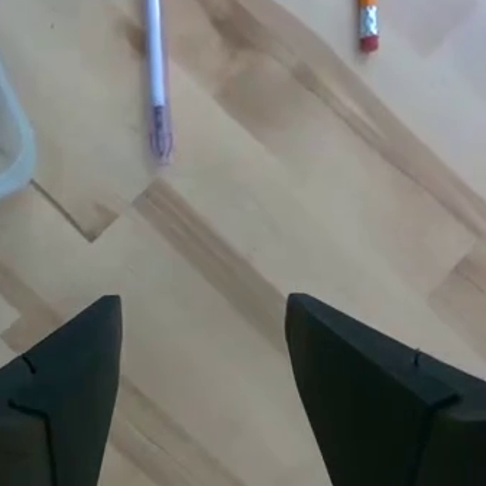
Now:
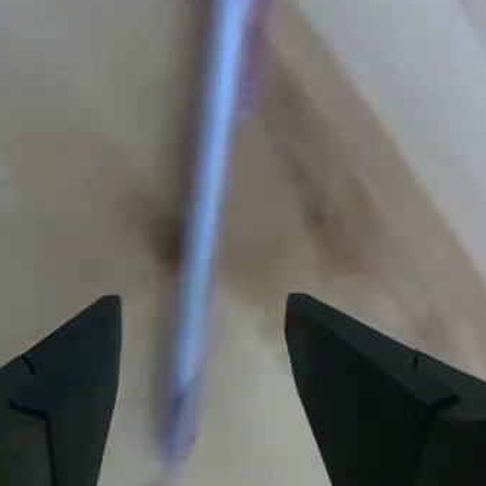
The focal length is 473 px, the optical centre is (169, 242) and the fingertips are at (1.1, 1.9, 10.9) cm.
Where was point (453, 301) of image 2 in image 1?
[312, 57]
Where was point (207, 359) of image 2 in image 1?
[171, 94]
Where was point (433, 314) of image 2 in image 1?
[300, 64]
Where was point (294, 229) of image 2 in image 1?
[207, 29]
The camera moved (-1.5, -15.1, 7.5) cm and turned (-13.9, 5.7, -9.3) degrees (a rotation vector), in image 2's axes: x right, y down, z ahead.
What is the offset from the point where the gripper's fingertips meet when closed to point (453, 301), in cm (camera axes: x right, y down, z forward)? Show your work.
Match in image 1: (312, 57)
Lens distortion: small
With the camera's turn undone = (312, 57) rotated by (13.9, -5.7, 9.3) degrees = (317, -57)
Parallax in y = -57 - 301 = -358 px
Pixels from centre = -57 - 242 = -299 px
Depth = (focal length * move down - pixels from centre * move ahead) / parallax = (473 * (-15.1) - (-299) * 7.5) / (-358) = (-7142.3 - (-2242.5)) / (-358) = -4899.8 / (-358) = 13.7 cm
Right of the camera = (x - centre x) * depth / focal length = (453 - 169) * 13.7 / 473 = 8.2 cm
Down from the camera = (y - centre y) * depth / focal length = (301 - 242) * 13.7 / 473 = 1.7 cm
Offset = (right, down, depth) - fingertips = (8.2, 1.7, 13.7) - (1.1, 1.9, 10.9) = (7.1, -0.2, 2.8) cm
Is that point where the fingertips would close? no
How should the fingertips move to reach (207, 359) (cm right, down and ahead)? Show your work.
Match in image 1: (171, 94)
Lens distortion: small
With the camera's turn undone = (171, 94) rotated by (13.9, -5.7, 9.3) degrees = (158, -47)
Parallax in y = -47 - 359 = -406 px
Pixels from centre = -47 - 242 = -289 px
Depth = (focal length * move down - pixels from centre * move ahead) / parallax = (473 * (-15.1) - (-289) * 7.5) / (-406) = (-7142.3 - (-2167.5)) / (-406) = -4974.8 / (-406) = 12.3 cm
Right of the camera = (x - centre x) * depth / focal length = (207 - 169) * 12.3 / 473 = 1.0 cm
Down from the camera = (y - centre y) * depth / focal length = (359 - 242) * 12.3 / 473 = 3.0 cm
Offset = (right, down, depth) - fingertips = (1.0, 3.0, 12.3) - (1.1, 1.9, 10.9) = (-0.1, 1.1, 1.4) cm
Is that point where the fingertips would close? maybe
